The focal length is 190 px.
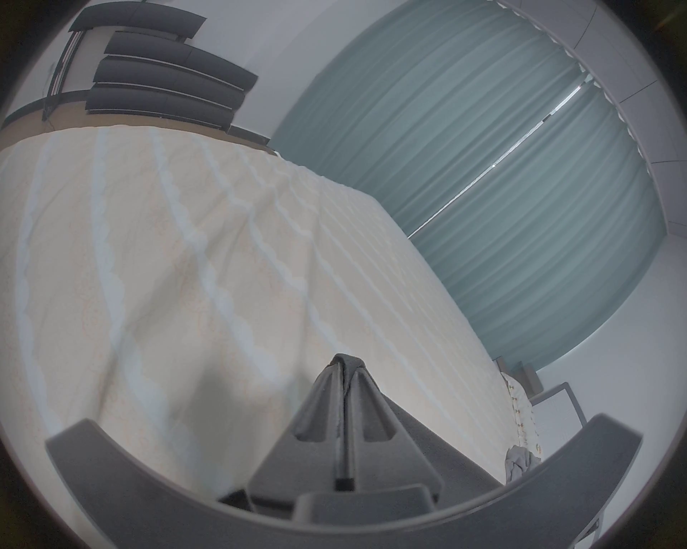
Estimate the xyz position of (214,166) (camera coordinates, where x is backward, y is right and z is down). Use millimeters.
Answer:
(-203, -179, -151)

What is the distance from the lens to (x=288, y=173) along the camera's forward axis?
0.367 metres

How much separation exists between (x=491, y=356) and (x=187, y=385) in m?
1.914

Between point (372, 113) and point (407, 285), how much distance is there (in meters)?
1.415

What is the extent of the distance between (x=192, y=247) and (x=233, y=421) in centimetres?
13.2

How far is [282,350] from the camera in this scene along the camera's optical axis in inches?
5.35

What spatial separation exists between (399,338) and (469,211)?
1214mm

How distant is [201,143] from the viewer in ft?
0.667

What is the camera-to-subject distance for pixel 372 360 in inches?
7.97

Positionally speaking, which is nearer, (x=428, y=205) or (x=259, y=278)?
(x=259, y=278)

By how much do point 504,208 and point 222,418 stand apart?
153.7 cm

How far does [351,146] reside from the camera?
1267 mm

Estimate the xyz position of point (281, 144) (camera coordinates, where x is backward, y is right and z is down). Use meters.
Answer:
(-1.556, -0.608, -1.300)

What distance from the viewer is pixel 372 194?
1.296 metres

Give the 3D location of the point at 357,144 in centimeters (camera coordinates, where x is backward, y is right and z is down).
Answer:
(-124.4, 11.5, -100.3)

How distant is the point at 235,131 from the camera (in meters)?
1.330

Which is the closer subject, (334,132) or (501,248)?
(501,248)

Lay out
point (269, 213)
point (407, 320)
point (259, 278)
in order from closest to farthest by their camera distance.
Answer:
1. point (259, 278)
2. point (269, 213)
3. point (407, 320)

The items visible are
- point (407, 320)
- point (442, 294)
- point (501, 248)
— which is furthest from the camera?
point (501, 248)

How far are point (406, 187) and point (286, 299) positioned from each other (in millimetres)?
1301

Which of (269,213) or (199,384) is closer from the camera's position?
(199,384)

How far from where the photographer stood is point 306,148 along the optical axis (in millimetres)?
1443

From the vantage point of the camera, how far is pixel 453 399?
285 millimetres
